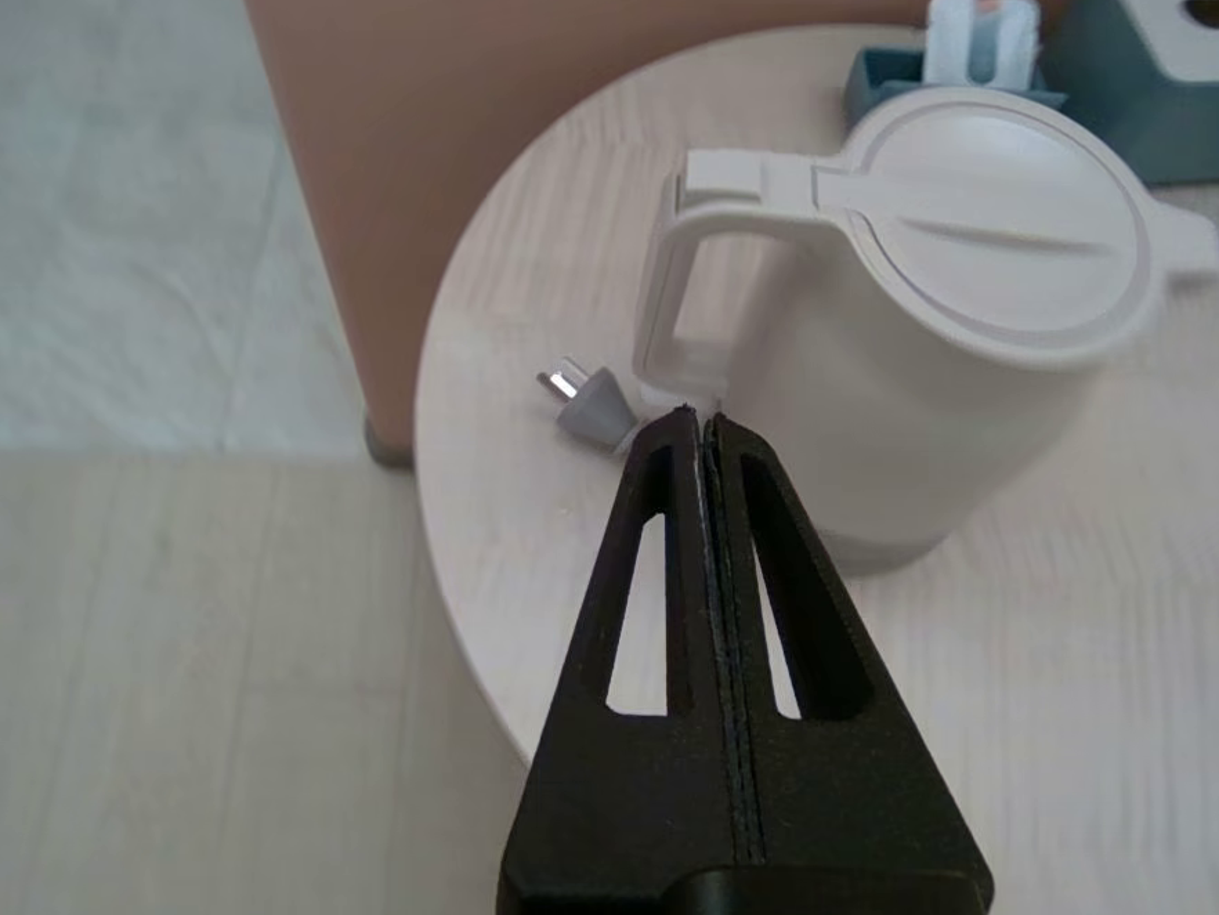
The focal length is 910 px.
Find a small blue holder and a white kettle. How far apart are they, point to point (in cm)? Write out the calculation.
Small blue holder: pixel (886, 68), depth ~ 55.9 cm
White kettle: pixel (984, 255), depth ~ 30.2 cm
Gap across the image ~ 18.5 cm
Depth gap = 55.9 - 30.2 = 25.7 cm
Distance = sqrt(gap across the image**2 + depth gap**2) = sqrt(18.5**2 + 25.7**2) = 31.7 cm
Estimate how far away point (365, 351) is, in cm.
103.1
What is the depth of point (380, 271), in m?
0.889
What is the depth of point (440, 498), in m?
0.434
